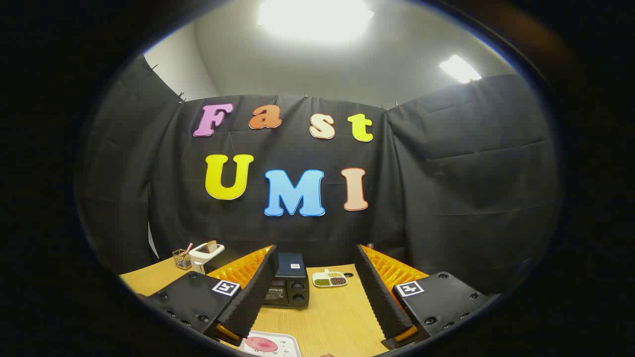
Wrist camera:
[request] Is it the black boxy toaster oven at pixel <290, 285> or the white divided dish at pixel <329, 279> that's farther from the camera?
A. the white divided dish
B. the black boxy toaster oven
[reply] A
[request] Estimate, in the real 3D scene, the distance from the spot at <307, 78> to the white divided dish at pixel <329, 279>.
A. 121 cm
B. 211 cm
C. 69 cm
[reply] B
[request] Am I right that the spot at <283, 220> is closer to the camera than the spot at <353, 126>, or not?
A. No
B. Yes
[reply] B
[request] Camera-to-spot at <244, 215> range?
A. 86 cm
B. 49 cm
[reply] A
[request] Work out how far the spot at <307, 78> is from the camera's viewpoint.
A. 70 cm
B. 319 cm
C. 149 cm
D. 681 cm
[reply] C
